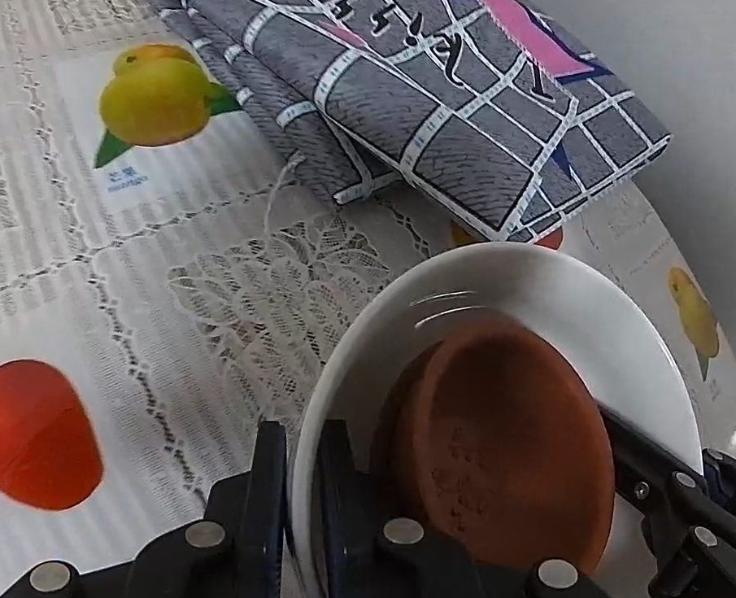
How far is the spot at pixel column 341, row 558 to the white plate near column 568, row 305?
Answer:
4 inches.
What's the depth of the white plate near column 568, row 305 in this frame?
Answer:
5 inches.
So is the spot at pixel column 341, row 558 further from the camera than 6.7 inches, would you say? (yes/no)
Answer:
No.
